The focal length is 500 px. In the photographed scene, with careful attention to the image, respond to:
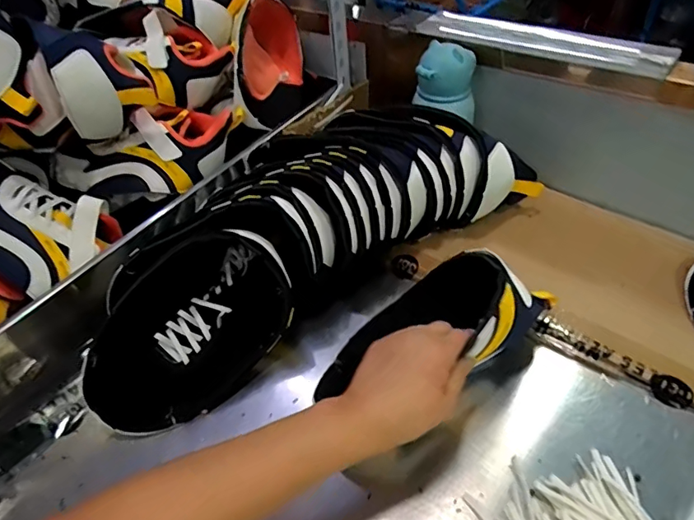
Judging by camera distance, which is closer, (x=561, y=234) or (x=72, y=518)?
(x=72, y=518)

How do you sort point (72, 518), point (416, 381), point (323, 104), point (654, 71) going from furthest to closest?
1. point (323, 104)
2. point (654, 71)
3. point (416, 381)
4. point (72, 518)

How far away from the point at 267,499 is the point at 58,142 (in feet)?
1.57

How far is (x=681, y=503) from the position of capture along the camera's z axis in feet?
1.31

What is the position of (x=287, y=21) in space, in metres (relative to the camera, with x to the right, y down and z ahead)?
(-0.088, -0.354, 0.743)

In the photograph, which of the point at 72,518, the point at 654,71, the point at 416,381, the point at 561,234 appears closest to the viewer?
the point at 72,518

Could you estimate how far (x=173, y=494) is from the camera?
31.1 centimetres

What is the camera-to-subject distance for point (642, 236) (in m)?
0.61

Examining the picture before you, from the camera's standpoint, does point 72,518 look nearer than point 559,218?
Yes

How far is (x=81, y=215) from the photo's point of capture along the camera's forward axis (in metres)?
0.55

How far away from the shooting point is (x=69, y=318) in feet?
1.85

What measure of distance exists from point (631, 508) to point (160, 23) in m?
0.73

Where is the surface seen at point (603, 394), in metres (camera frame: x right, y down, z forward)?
(0.242, 0.127, 0.474)

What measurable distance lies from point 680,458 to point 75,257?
1.988 feet

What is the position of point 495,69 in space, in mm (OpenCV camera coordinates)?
(186, -239, 629)

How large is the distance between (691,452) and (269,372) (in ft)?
1.31

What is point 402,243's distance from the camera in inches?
24.16

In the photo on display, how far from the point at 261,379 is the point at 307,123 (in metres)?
0.36

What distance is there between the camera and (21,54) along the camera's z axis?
52.1 cm

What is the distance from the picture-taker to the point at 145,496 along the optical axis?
0.31 metres

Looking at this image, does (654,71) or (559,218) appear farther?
(559,218)

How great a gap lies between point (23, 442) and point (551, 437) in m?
0.51

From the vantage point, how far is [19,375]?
0.51 m
